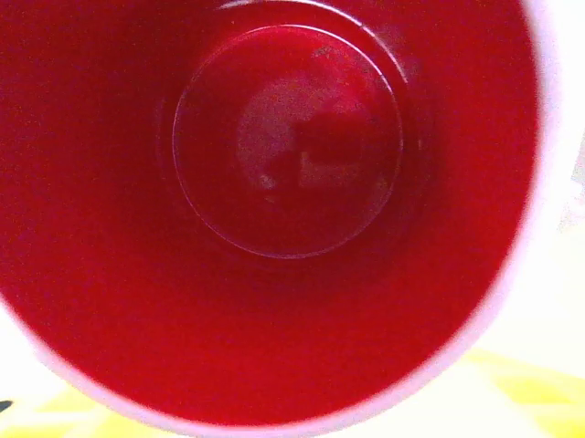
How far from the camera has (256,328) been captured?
0.255ft

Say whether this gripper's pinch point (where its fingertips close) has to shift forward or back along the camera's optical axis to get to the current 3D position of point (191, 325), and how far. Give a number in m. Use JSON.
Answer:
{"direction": "back", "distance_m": 0.018}

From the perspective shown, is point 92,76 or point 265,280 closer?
point 92,76

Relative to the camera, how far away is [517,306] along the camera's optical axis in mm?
131

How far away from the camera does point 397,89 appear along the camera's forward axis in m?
0.107

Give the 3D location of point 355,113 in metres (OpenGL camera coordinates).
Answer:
(0.019, 0.034, -0.113)

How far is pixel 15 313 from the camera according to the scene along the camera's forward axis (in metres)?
0.053

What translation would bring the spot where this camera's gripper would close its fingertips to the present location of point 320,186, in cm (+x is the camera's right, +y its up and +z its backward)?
(0.7, 4.8, -2.6)

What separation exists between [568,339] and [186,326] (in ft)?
0.457

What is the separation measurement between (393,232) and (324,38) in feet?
0.209

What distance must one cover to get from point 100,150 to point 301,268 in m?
0.064

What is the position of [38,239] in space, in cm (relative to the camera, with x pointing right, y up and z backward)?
(-4.4, -0.3, -6.1)

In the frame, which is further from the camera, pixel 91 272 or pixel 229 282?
pixel 229 282

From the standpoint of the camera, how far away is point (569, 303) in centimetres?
12.9

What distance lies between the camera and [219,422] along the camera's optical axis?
5.4cm

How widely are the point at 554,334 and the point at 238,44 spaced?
15.3 cm

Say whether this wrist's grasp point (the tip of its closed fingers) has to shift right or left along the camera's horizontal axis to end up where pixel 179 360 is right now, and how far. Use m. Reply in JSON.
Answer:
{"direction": "left", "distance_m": 0.023}

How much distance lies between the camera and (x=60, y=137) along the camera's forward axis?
0.225ft

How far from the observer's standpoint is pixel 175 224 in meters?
0.107

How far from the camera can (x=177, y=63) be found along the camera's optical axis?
0.104 m

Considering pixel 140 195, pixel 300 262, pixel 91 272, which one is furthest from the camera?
pixel 300 262

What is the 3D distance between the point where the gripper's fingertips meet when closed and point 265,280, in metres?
0.024

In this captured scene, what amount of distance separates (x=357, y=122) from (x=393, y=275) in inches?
2.25

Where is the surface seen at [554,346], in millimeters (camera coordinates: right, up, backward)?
(98, -48, -133)

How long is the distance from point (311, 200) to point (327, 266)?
2.5 centimetres

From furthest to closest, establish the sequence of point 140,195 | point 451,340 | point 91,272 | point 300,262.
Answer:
point 300,262 > point 140,195 > point 91,272 > point 451,340

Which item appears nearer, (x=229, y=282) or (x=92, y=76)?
(x=92, y=76)
